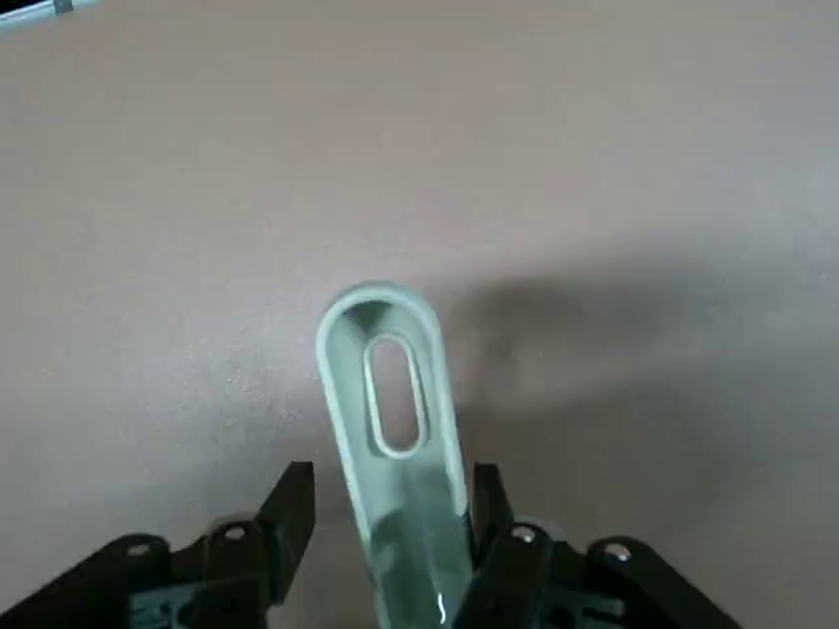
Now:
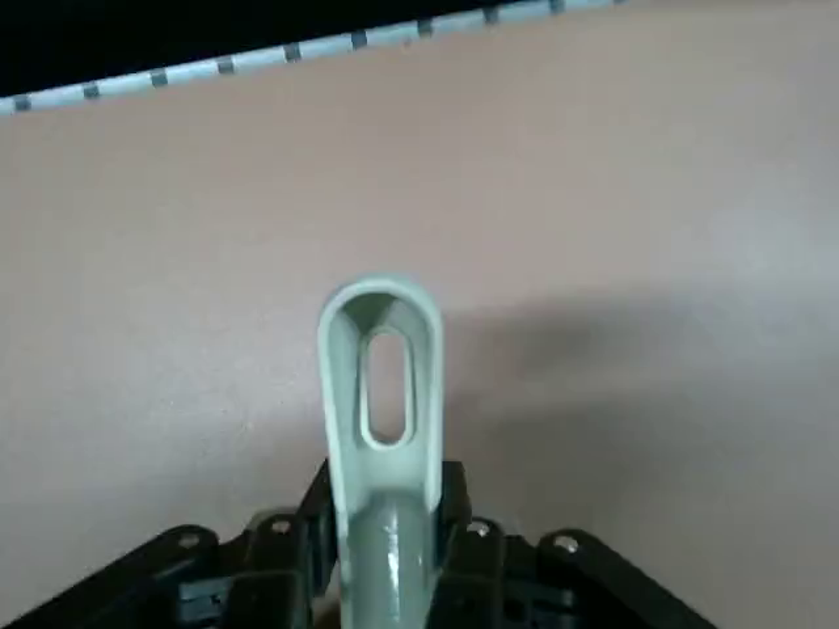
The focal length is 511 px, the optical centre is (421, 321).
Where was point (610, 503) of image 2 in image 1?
[736, 495]
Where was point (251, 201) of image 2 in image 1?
[267, 136]
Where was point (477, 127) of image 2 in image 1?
[545, 23]
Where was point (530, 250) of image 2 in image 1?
[619, 177]
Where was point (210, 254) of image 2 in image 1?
[222, 205]
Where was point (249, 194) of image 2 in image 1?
[265, 128]
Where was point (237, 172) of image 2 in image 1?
[249, 102]
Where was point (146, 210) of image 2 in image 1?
[144, 156]
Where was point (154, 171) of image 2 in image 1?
[151, 108]
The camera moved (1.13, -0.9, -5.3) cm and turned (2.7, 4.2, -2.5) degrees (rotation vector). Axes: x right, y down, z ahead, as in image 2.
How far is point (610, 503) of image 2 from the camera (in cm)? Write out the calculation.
Same point in image 1: (736, 495)
Lens distortion: small
With the camera's turn undone = (736, 495) rotated by (-2.7, -4.2, 2.5) degrees = (683, 527)
Shift in x = 683 - 610 = 73 px
Pixels from centre = 683 - 421 = 262 px
Depth = (focal length × move right - pixels from centre × move ahead) / shift = (511 × 1.13 - 262 × (-5.3)) / 73 = (577.43 - (-1388.6)) / 73 = 1966.03 / 73 = 26.9 cm
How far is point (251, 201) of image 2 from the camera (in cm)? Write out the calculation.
Same point in image 1: (267, 136)
Lens distortion: small
With the camera's turn undone = (267, 136) rotated by (-2.7, -4.2, 2.5) degrees = (236, 151)
Shift in y = 151 - 201 = -50 px
Pixels from centre = 151 - 321 = -170 px
Depth = (focal length × move down - pixels from centre × move ahead) / shift = (511 × (-0.9) - (-170) × (-5.3)) / (-50) = (-459.9 - 901) / (-50) = -1360.9 / (-50) = 27.2 cm
